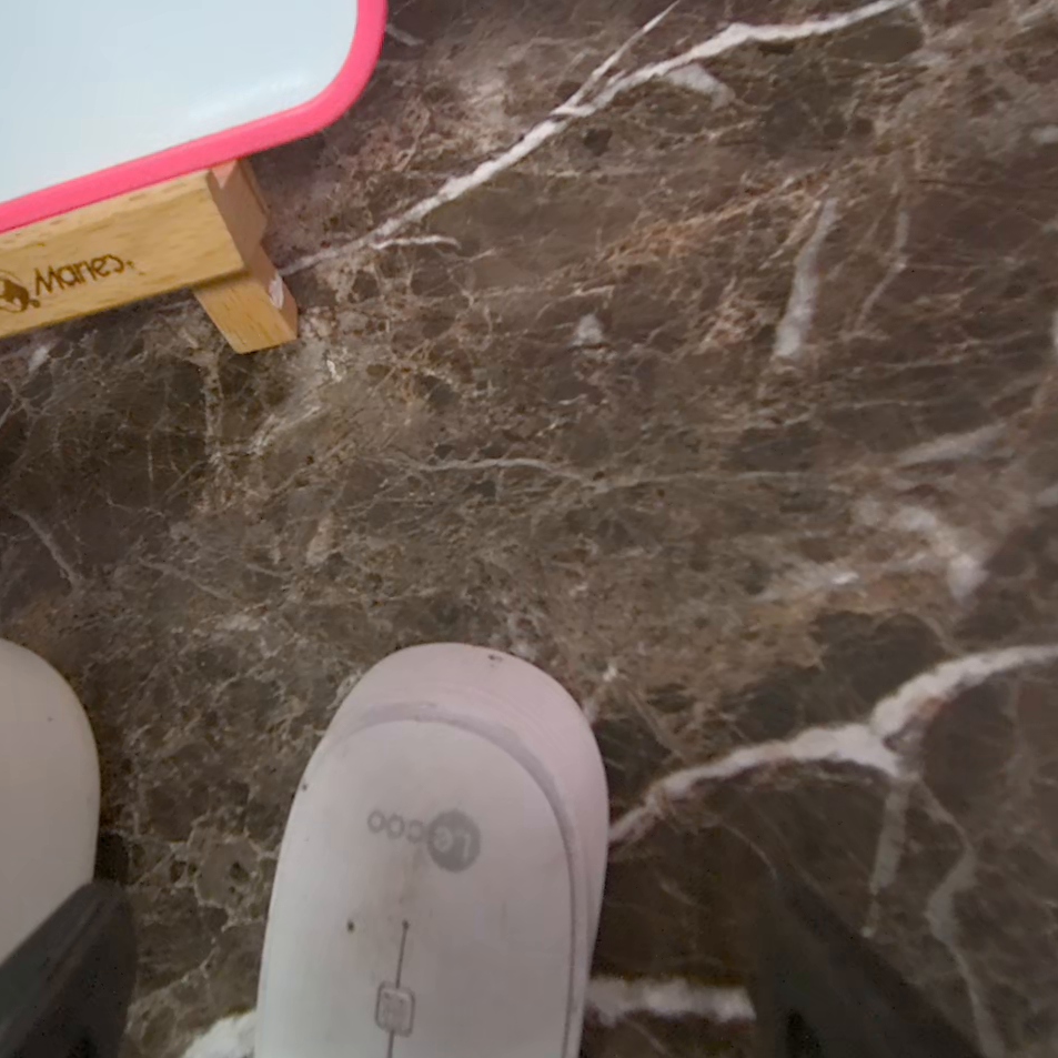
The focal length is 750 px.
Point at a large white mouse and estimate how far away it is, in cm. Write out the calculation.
Position in the image: (433, 913)
Edge pixels: (274, 891), (594, 938)
Size in the image = √((594 − 274)² + (938 − 891)²) = 323 px
True size ≈ 5.8 cm
Depth = focal length × true size ÷ size in the image = 750 × 5.8 ÷ 323 = 13.5 cm
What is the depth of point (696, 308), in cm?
18.3
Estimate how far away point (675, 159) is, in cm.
19.8
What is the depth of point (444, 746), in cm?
13.4
